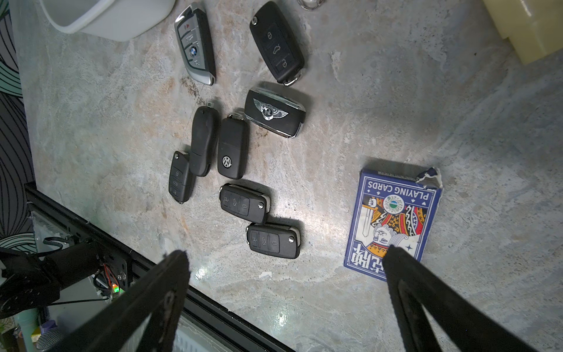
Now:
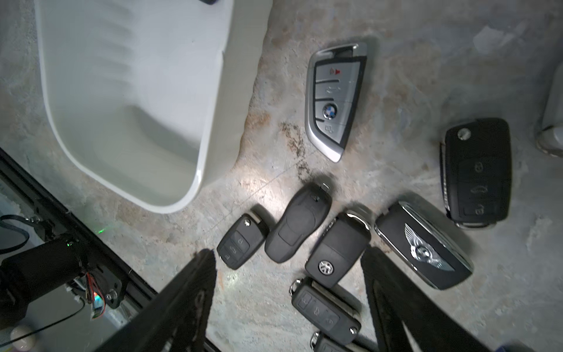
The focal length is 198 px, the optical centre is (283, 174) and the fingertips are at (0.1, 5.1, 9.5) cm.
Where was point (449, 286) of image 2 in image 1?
[297, 130]
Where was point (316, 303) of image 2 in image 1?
[232, 196]
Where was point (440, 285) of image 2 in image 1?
[290, 132]
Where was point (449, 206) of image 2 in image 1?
[272, 72]
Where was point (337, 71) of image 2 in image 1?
[187, 25]
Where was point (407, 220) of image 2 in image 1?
[253, 96]
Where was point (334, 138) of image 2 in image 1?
[201, 67]
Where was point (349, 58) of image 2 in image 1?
[191, 14]
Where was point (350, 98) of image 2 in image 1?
[199, 37]
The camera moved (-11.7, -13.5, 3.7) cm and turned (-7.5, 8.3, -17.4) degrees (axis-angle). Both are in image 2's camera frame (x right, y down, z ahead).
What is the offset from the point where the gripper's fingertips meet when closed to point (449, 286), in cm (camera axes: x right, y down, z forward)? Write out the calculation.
Match in image 1: (297, 130)
Lens distortion: small
Without the rotation = (297, 130) rotated by (7.5, -8.3, 17.4) degrees = (286, 105)
Parallax in y = 105 - 286 = -181 px
Pixels from centre = 105 - 174 = -69 px
Depth = (focal length * move down - pixels from centre * move ahead) / parallax = (198 * (-13.5) - (-69) * 3.7) / (-181) = (-2673 - (-255.3)) / (-181) = -2417.7 / (-181) = 13.4 cm
Right of the camera ~ 11.2 cm
Down from the camera ~ 7.1 cm
Offset = (right, down, depth) - fingertips = (11.2, 7.1, 13.4) - (0.1, 5.1, 9.5) = (11.1, 2.0, 3.9) cm
Between the fingers? no
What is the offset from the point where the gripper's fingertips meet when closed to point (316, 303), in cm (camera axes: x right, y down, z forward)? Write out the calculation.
Match in image 1: (232, 196)
Lens distortion: small
Without the rotation = (232, 196) rotated by (7.5, -8.3, 17.4) degrees = (200, 149)
Parallax in y = 149 - 303 = -154 px
Pixels from centre = 149 - 174 = -25 px
Depth = (focal length * move down - pixels from centre * move ahead) / parallax = (198 * (-13.5) - (-25) * 3.7) / (-154) = (-2673 - (-92.5)) / (-154) = -2580.5 / (-154) = 16.8 cm
Right of the camera ~ 2.8 cm
Down from the camera ~ 10.2 cm
Offset = (right, down, depth) - fingertips = (2.8, 10.2, 16.8) - (0.1, 5.1, 9.5) = (2.7, 5.1, 7.3) cm
Between the fingers? no
